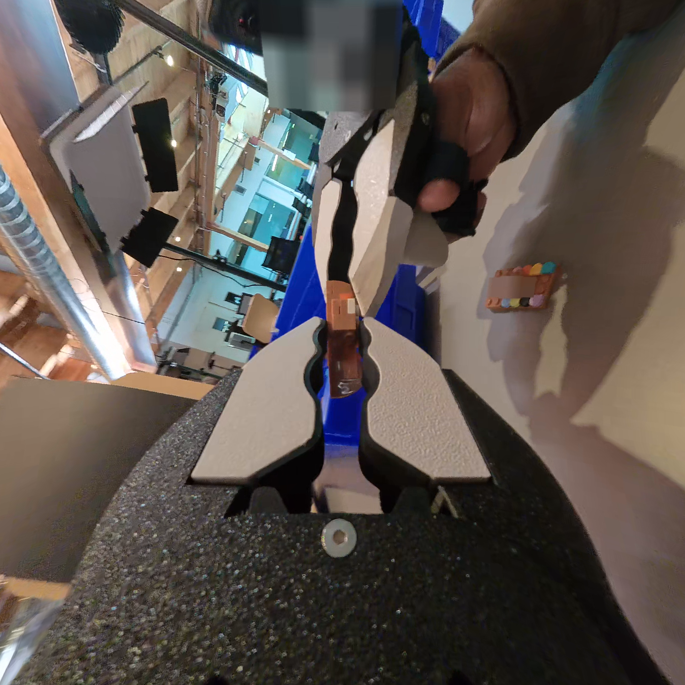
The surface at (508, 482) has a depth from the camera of 62 mm.
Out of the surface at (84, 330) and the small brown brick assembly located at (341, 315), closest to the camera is the small brown brick assembly located at (341, 315).
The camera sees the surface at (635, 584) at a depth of 117 mm.
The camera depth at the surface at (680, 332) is 130 mm.
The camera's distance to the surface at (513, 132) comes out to 184 mm.
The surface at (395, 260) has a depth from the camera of 137 mm.
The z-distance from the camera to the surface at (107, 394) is 544 mm.
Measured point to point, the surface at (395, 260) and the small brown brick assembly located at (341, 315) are 39 mm apart.
